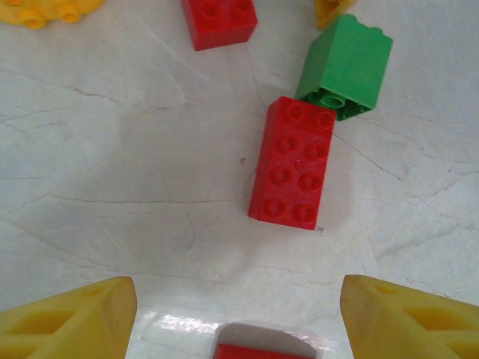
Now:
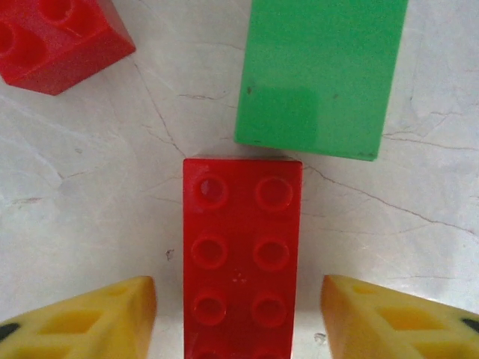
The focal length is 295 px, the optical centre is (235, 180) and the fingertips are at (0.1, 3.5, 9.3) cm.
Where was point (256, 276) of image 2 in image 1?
[309, 161]
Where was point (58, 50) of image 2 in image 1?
[224, 26]
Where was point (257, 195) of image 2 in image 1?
[317, 119]
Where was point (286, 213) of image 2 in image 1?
[328, 131]
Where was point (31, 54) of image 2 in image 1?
[214, 23]
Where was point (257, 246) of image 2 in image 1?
[313, 144]
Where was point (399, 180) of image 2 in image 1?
[369, 144]
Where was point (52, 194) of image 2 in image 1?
[176, 108]
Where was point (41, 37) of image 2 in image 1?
[221, 16]
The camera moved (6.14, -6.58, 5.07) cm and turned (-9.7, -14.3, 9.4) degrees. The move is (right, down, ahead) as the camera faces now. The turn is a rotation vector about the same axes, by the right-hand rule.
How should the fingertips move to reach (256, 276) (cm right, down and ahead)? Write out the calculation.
In image 1: (309, 161)
Lens distortion: small
Corrected for the turn = (309, 161) rotated by (9.7, 14.3, -9.4) degrees = (389, 85)
Parallax in y = 85 - 276 = -191 px
Pixels from centre = 85 - 180 = -95 px
Depth = (focal length * move down - pixels from centre * move ahead) / parallax = (295 * (-6.58) - (-95) * 5.07) / (-191) = (-1941.1 - (-481.65)) / (-191) = -1459.45 / (-191) = 7.6 cm
Right of the camera = (x - centre x) * depth / focal length = (256 - 235) * 7.6 / 295 = 0.5 cm
Down from the camera = (y - centre y) * depth / focal length = (276 - 180) * 7.6 / 295 = 2.5 cm
Offset = (right, down, depth) - fingertips = (0.5, 2.5, 7.6) - (0.1, 3.5, 9.3) = (0.4, -1.0, -1.7) cm
Between the fingers? maybe
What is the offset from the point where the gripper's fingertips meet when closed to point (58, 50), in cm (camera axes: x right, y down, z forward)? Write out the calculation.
In image 1: (224, 26)
Lens distortion: small
Corrected for the turn = (224, 26) rotated by (9.7, 14.3, -9.4) degrees = (268, -49)
Parallax in x = 268 - 58 = 210 px
Pixels from centre = 268 - 235 = 33 px
Depth = (focal length * move right - pixels from centre * move ahead) / parallax = (295 * 6.14 - 33 * 5.07) / 210 = (1811.3 - 167.31) / 210 = 1643.99 / 210 = 7.8 cm
Right of the camera = (x - centre x) * depth / focal length = (58 - 235) * 7.8 / 295 = -4.7 cm
Down from the camera = (y - centre y) * depth / focal length = (50 - 180) * 7.8 / 295 = -3.4 cm
Offset = (right, down, depth) - fingertips = (-4.7, -3.4, 7.8) - (0.1, 3.5, 9.3) = (-4.8, -6.9, -1.5) cm
Between the fingers? no
